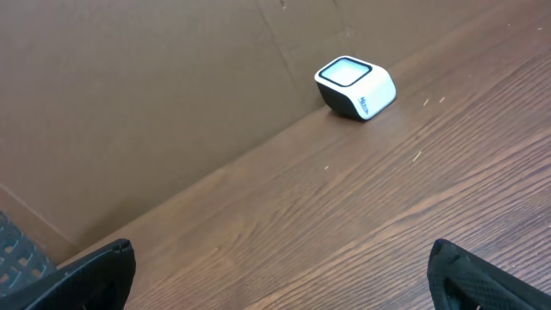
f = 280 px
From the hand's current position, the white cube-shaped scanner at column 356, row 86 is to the right.
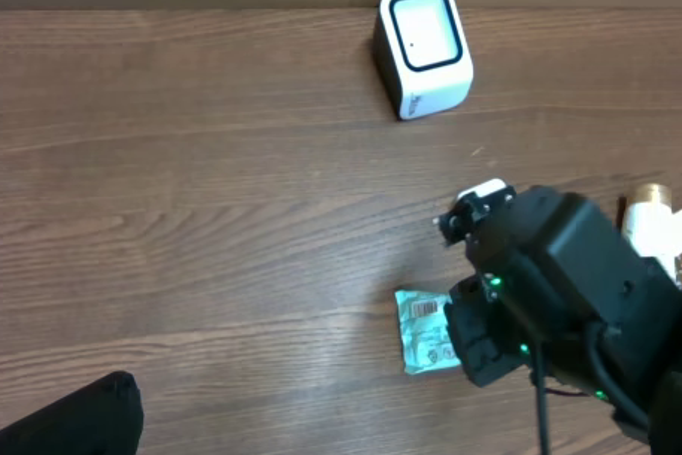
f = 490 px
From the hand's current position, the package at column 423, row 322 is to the right.
